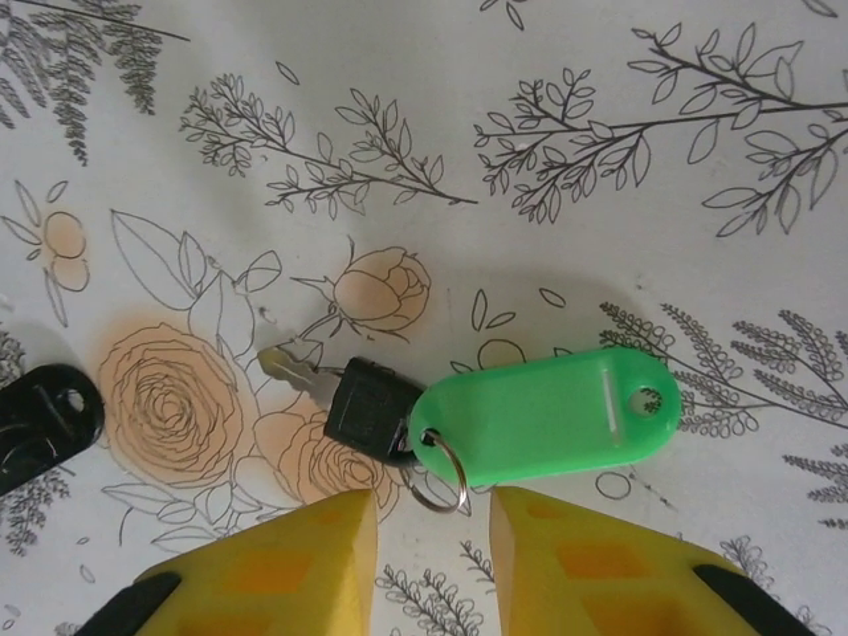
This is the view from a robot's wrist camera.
Q: The green tag at (554, 416) would end up on which side, left or right, if the picture were turned through 360°?
A: Right.
Q: Would moving the gripper rightward in the image take it from the key at (369, 403) toward the green tag at (554, 416)?
A: Yes.
